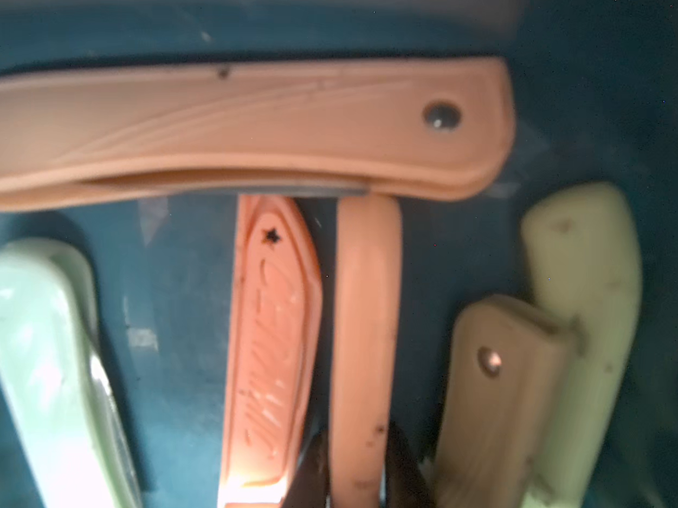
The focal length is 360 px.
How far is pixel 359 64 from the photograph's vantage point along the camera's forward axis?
0.196 ft

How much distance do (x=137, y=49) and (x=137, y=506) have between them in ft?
0.39

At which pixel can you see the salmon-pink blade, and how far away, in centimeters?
[273, 347], 8.4 centimeters

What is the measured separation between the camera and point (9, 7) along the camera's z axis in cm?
6.8

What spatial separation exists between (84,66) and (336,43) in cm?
4.7

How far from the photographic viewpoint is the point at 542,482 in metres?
0.08

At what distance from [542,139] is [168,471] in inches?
5.05

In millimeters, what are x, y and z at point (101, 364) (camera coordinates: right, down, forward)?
(-60, 26, 99)

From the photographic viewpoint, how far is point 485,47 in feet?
0.20

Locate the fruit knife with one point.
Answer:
[365, 324]

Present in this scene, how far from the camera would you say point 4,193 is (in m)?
0.07

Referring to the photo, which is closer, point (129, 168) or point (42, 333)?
point (129, 168)

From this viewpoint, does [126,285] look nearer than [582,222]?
No

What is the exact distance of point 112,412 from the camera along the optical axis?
0.10 metres

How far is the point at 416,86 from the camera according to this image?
59mm

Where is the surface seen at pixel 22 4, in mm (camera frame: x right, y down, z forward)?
(-55, -41, 67)

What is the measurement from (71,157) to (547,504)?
0.12m

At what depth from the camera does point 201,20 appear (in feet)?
0.21
